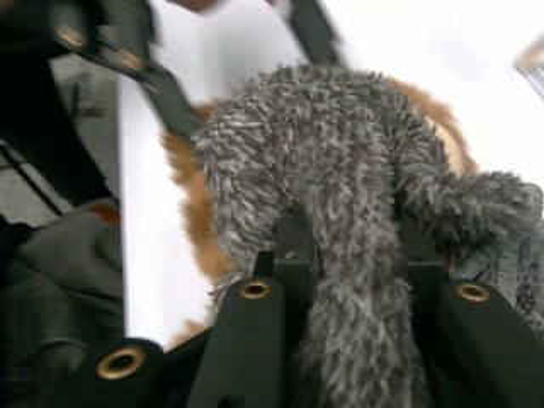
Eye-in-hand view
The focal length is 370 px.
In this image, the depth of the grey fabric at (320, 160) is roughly 9.0 cm.
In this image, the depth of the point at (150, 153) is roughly 28.8 cm.
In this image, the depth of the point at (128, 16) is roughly 14.5 cm.
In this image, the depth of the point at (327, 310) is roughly 7.0 cm.
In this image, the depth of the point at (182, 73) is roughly 32.0 cm.
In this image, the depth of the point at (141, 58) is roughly 14.7 cm.
